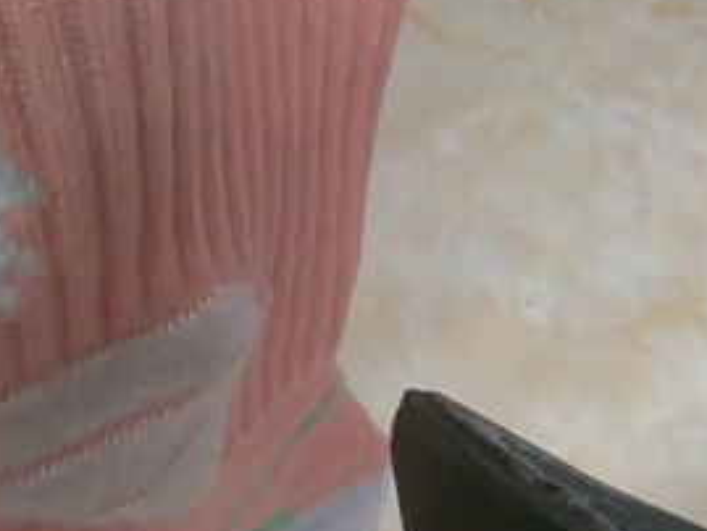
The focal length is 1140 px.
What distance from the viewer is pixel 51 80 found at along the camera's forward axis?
8.6cm

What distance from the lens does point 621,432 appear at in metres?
0.459

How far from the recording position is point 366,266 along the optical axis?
47.8cm

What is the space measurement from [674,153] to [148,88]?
1.522 ft

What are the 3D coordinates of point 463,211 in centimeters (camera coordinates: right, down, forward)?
(4.3, -2.3, 49.9)

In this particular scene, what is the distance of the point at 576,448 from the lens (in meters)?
0.453

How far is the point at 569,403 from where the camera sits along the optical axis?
462 mm

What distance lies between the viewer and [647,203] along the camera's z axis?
51.5cm

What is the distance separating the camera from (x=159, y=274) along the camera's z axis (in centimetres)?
10.7

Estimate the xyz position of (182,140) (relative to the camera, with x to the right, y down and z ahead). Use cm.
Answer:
(-1.5, -1.1, 10.0)

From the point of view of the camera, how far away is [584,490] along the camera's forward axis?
117mm

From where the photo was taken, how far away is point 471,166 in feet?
1.678

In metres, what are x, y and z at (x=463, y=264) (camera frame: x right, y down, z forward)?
(0.042, -0.001, 0.486)
